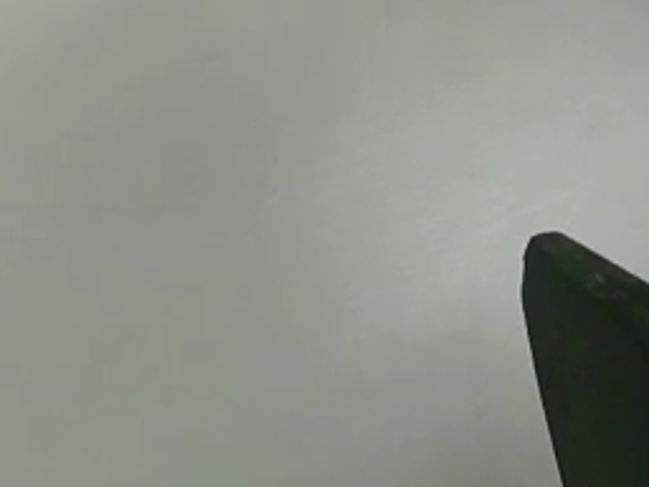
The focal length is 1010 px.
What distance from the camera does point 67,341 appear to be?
443mm

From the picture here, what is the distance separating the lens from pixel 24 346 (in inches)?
17.65

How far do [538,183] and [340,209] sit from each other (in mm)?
80

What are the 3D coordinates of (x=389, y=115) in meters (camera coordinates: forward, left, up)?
(0.412, -0.026, 0.053)

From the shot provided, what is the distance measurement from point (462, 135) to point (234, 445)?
0.515 ft

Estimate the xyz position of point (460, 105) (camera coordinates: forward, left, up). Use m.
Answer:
(0.406, -0.055, 0.056)

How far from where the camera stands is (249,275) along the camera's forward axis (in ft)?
1.391

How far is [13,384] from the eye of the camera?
448mm

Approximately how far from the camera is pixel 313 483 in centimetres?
41.3

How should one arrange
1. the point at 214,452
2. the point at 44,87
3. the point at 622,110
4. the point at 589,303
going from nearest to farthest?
the point at 589,303, the point at 622,110, the point at 214,452, the point at 44,87

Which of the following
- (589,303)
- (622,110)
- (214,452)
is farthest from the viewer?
(214,452)

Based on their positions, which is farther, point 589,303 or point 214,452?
point 214,452

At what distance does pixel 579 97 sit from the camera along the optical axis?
1.294ft

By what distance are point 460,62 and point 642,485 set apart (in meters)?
0.314

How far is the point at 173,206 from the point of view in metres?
0.434

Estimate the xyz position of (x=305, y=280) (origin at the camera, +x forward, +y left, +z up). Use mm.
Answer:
(418, 8, -14)

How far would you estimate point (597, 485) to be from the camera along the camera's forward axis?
0.123 m

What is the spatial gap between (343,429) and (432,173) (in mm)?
108

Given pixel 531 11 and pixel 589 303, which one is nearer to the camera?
pixel 589 303

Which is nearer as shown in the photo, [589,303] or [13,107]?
[589,303]

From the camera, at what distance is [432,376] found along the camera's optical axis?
0.404 metres

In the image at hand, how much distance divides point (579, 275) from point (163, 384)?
32.4 centimetres

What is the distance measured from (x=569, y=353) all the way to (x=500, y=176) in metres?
0.275
